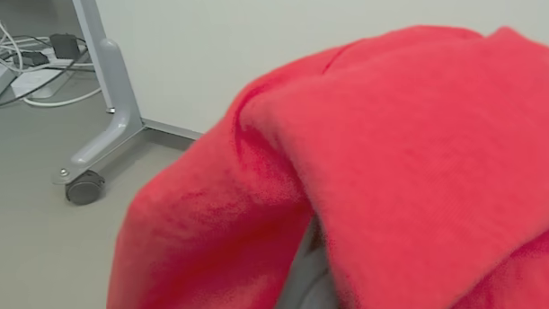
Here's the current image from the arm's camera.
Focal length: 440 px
Pixel (26, 241) is at a depth of 818 mm.
The depth of pixel (41, 40) is 1362 mm.
Measured in 3D, the distance from pixel (31, 38) to pixel (92, 99) is 433 mm.
Measured from the camera, pixel (487, 10) is 503 mm away.
Pixel (31, 38) is at a depth of 1451 mm.
Pixel (92, 99) sits 1184 mm from the camera.
From where the picture was taken, pixel (40, 167) is about 975 mm away.
